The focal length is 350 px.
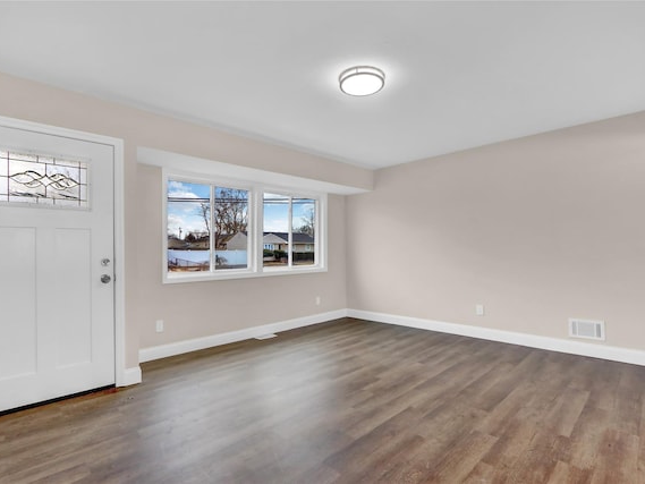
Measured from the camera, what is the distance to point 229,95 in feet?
9.99

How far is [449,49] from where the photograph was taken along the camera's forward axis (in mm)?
2383

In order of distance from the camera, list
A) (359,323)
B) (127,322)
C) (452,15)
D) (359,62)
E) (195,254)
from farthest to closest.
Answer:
(359,323)
(195,254)
(127,322)
(359,62)
(452,15)

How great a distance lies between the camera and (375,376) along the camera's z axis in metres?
3.30

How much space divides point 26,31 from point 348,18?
198 centimetres

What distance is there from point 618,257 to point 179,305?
15.7 feet

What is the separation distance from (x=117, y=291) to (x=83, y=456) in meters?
1.39

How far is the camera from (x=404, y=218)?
5.45 metres

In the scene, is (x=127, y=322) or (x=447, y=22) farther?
(x=127, y=322)

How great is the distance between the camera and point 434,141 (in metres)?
4.39

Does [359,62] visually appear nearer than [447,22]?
No

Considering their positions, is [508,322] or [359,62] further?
[508,322]

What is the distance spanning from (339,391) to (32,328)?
246cm

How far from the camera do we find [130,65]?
8.29 ft

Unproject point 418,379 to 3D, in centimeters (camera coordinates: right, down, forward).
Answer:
(89, 126, 325)

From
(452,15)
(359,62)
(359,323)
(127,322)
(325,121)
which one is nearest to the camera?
(452,15)

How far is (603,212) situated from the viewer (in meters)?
3.78

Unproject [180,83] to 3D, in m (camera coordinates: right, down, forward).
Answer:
(-1.14, -1.27, 2.81)

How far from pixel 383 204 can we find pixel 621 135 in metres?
2.96

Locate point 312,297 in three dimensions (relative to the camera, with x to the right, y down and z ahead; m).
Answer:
(-0.17, 0.88, 5.60)

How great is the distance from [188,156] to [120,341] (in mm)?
1855

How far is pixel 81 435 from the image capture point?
2.26 metres

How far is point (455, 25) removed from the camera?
2.14m
